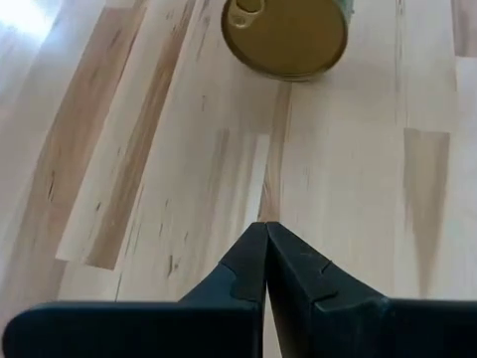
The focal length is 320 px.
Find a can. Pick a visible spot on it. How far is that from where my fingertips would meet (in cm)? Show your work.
Where the fingertips would meet: at (268, 238), depth ~ 11.0 cm
Can: at (283, 34), depth ~ 22.1 cm
Ahead = object depth - fingertip depth = 22.1 - 11.0 = 11.1 cm
Right of the fingertips ~ 2.1 cm
Down from the fingertips ~ -12.1 cm
Straight-line distance = sqrt(ahead**2 + right**2 + down**2) = sqrt(11.1**2 + 2.1**2 + (-12.1)**2) = 16.6 cm
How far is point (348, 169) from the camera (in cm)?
22.3
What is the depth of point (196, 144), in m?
0.241
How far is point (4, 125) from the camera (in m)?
0.262
